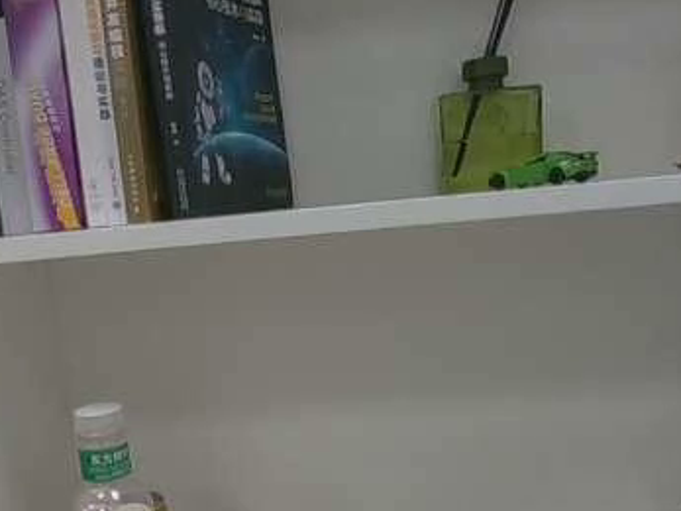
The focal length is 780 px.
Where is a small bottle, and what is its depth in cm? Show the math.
Pixel: (505, 136)
Edge pixels: (440, 125), (542, 121)
Size in the image = √((542 - 440)² + (125 - 121)²) = 102 px
Real size ≈ 8.9 cm
Distance = focal length · real size / size in the image = 780 · 8.9 / 102 = 68.1 cm
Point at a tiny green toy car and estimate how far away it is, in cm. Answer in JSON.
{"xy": [558, 166], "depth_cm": 50.3}
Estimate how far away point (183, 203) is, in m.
0.590
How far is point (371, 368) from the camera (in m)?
0.796
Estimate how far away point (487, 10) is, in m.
0.712
